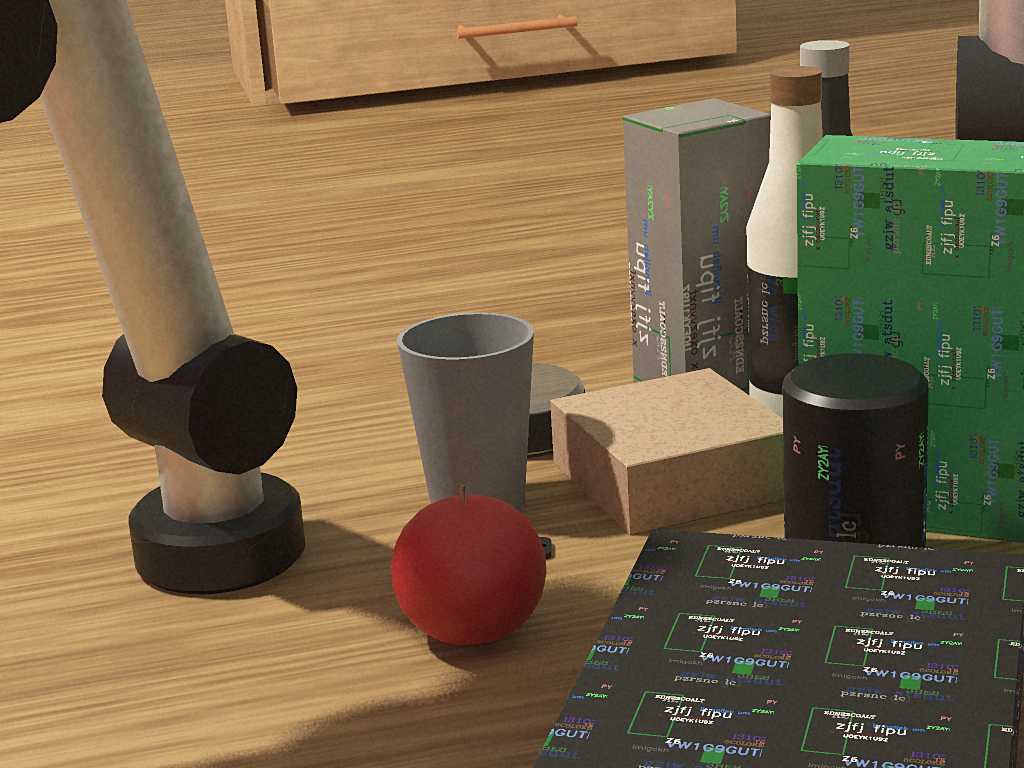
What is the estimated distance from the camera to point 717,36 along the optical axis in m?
2.195

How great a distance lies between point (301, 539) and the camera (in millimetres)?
1059

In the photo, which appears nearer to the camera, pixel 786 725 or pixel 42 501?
pixel 786 725

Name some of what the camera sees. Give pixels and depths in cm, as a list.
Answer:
- can [856, 450]: 94.7 cm

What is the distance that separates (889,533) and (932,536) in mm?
84

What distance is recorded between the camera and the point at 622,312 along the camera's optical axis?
4.666 feet

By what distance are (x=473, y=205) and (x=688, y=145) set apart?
60.0cm

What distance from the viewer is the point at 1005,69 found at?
147.3 cm

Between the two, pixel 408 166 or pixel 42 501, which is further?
pixel 408 166

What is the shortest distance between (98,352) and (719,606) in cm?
69.2

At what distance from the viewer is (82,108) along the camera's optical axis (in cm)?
92.1

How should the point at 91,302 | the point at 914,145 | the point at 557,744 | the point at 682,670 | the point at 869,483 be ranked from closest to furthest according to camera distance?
the point at 557,744, the point at 682,670, the point at 869,483, the point at 914,145, the point at 91,302

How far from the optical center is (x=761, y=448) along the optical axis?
107.7 centimetres

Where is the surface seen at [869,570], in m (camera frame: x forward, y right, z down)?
(0.888, 0.168, 0.088)

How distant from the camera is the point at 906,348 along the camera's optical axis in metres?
1.010

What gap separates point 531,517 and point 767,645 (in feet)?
0.942

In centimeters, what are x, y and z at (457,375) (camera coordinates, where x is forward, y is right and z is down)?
(104.3, -3.0, -0.5)

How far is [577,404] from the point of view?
3.734ft
